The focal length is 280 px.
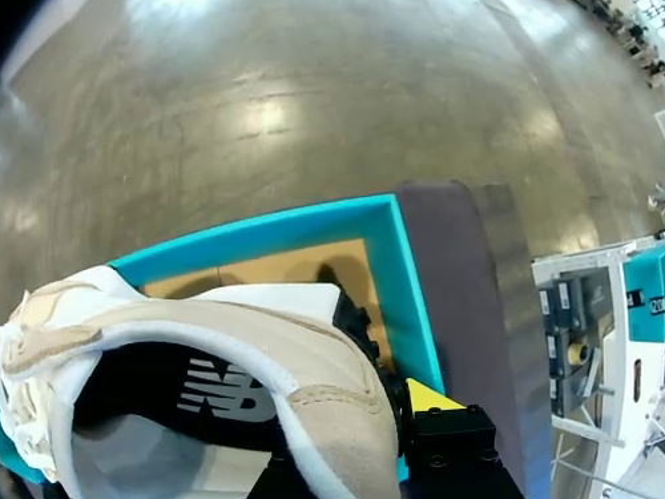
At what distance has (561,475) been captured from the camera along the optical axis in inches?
40.17

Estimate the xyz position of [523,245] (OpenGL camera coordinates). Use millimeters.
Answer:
(355, 15, -440)

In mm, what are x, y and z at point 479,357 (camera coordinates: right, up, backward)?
(237, -176, -389)

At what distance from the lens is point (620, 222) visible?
5.024 ft

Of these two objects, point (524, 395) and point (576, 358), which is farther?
point (576, 358)

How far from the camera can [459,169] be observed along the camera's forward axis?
4.482ft

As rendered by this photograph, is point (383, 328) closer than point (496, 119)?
Yes

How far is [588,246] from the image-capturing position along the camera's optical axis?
141.5cm

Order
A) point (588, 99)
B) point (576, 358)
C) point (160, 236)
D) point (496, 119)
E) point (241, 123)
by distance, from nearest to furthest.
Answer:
point (576, 358)
point (160, 236)
point (241, 123)
point (496, 119)
point (588, 99)

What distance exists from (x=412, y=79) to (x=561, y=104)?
1615 mm

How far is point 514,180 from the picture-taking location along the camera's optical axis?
141.1cm

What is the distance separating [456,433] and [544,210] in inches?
74.52

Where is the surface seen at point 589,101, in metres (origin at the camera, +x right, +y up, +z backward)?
(2.738, 1.846, -1.821)

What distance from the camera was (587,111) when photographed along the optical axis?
175.6 cm

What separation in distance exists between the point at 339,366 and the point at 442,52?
2.238 meters

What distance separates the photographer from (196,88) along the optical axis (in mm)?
1294

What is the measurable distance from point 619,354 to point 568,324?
0.293 metres

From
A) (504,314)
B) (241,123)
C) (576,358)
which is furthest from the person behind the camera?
(241,123)

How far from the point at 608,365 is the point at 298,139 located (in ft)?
8.519

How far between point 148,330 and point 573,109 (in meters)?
3.171

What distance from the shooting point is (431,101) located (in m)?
1.441

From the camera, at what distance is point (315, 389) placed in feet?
0.219
